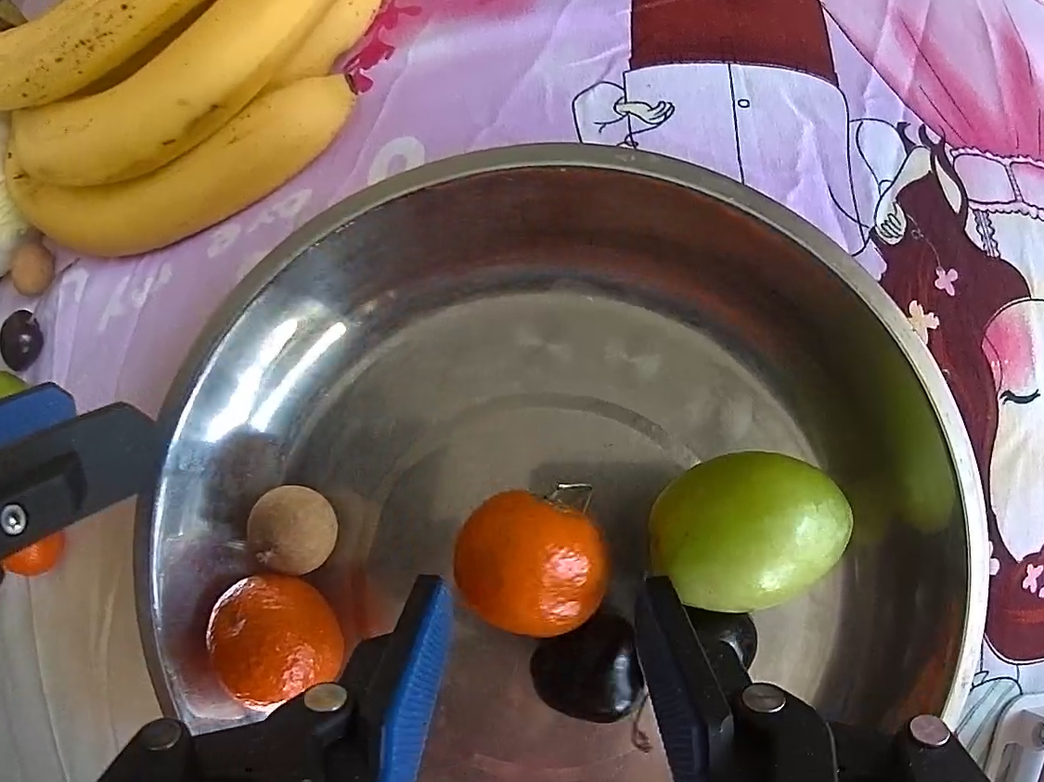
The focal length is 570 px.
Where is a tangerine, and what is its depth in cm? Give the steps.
Pixel: (529, 558)
Edge pixels: (457, 539), (604, 593)
Size in the image = √((604 - 457)² + (593 - 539)²) = 157 px
True size ≈ 3.6 cm
Distance from the camera = focal length · true size / size in the image = 570 · 3.6 / 157 = 13.1 cm
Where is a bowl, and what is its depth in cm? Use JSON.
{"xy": [539, 320], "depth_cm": 16.3}
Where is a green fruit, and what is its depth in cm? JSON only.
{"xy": [746, 530], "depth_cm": 12.0}
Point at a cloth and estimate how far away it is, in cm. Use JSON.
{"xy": [906, 98], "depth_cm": 15.9}
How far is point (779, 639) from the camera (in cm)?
14.3
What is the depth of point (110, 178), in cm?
15.3
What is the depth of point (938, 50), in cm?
15.9
